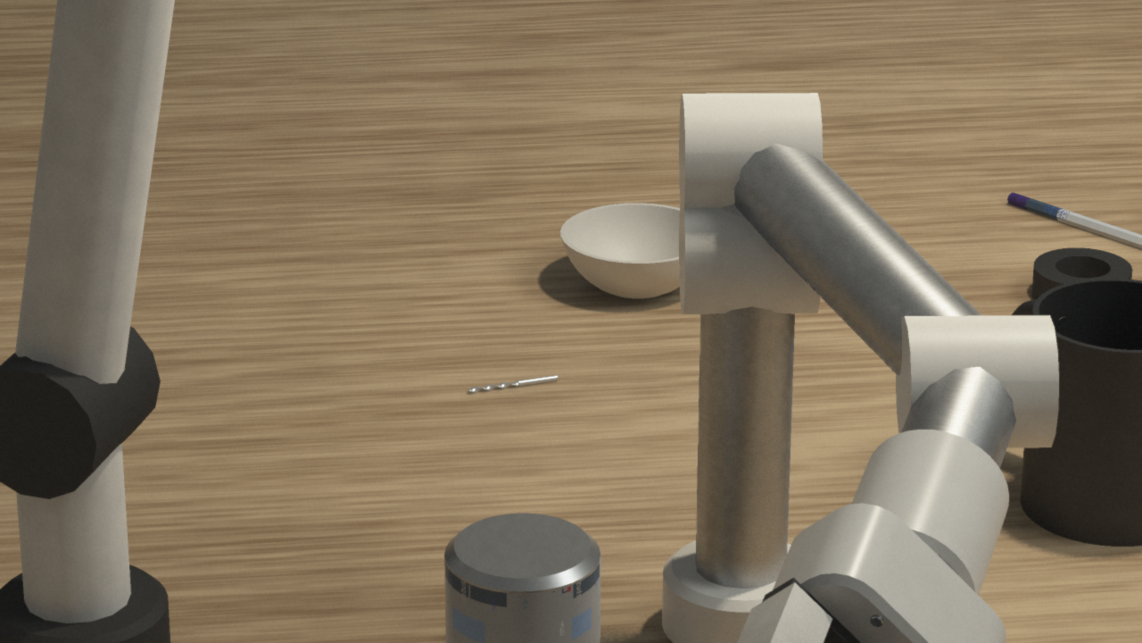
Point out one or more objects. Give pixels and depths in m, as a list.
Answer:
- mug [1092,416]: 1.630 m

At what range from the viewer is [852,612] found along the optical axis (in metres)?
1.229

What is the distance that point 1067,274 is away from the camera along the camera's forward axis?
6.380 ft

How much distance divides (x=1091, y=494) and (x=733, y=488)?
0.728 feet

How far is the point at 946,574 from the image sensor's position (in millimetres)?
1258

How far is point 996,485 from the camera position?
4.291 feet

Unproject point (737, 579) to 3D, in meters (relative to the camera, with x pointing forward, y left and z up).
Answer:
(1.542, -0.078, -0.120)

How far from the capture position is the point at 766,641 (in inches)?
47.14

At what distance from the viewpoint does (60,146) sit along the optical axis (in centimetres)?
141.3

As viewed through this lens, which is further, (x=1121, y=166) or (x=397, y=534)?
(x=1121, y=166)

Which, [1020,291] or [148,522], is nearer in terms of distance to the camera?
[148,522]

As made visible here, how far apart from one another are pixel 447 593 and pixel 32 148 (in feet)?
2.742

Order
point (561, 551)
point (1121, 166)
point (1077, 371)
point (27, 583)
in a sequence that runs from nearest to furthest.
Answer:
point (561, 551)
point (27, 583)
point (1077, 371)
point (1121, 166)

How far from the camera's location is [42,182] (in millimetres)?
1428

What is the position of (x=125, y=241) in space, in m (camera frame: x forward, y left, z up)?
(1.439, 0.194, 0.035)

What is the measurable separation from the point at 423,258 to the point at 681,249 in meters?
0.499

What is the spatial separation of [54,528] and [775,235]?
0.351m

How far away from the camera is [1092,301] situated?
1.694m
